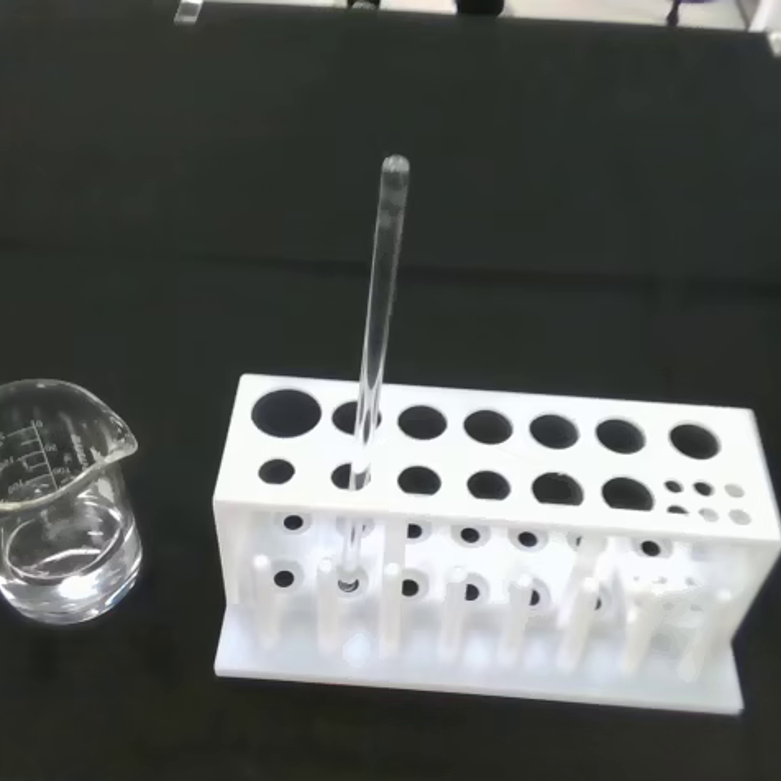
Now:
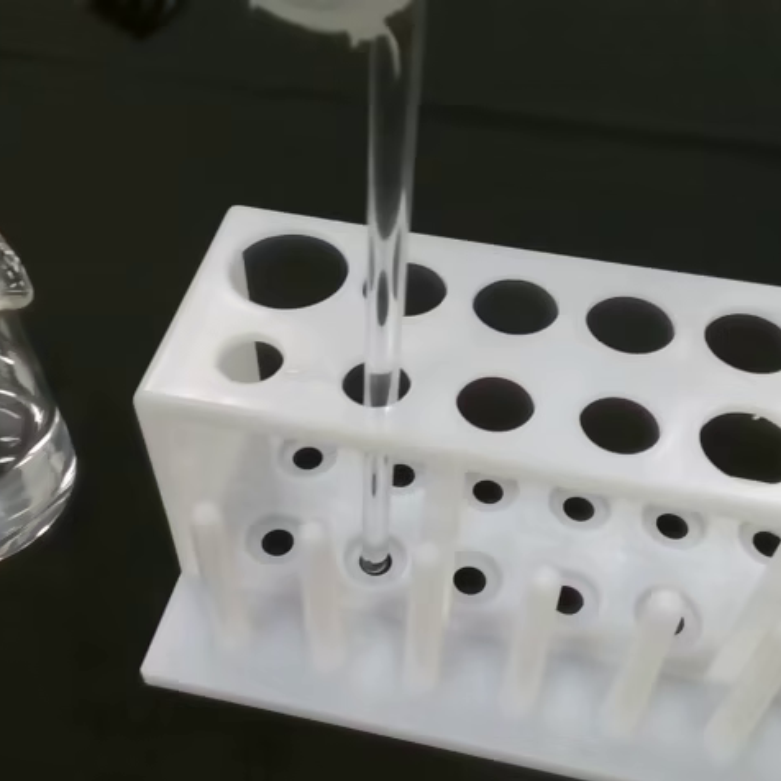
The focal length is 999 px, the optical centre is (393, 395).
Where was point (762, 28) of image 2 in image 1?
[559, 183]
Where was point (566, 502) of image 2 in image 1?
[462, 532]
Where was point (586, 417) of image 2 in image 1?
[470, 483]
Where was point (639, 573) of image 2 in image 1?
[510, 570]
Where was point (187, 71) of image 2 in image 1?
[155, 248]
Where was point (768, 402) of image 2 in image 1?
[566, 465]
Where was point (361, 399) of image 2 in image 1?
[347, 486]
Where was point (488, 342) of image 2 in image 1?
[409, 445]
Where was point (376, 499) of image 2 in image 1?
[353, 544]
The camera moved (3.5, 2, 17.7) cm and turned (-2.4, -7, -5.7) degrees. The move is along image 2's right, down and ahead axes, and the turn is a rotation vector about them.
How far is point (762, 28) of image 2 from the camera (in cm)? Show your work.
In image 1: (559, 183)
Lens distortion: small
Without the rotation = (559, 183) rotated by (2.4, 7, 5.7) degrees = (713, 156)
Disparity in y = 156 - 28 = 128 px
Pixels from centre = 156 - 395 = -239 px
Depth = (focal length * move down - pixels from centre * move ahead) / disparity = (999 * 2 - (-239) * 17.7) / 128 = (1998 - (-4230.3)) / 128 = 6228.3 / 128 = 48.7 cm
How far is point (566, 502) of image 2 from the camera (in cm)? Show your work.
In image 1: (462, 532)
Lens distortion: small
Without the rotation = (462, 532) rotated by (2.4, 7, 5.7) degrees = (573, 504)
Disparity in x = 573 - 566 = 7 px, too small to triangulate
Depth ~ 31.6 cm
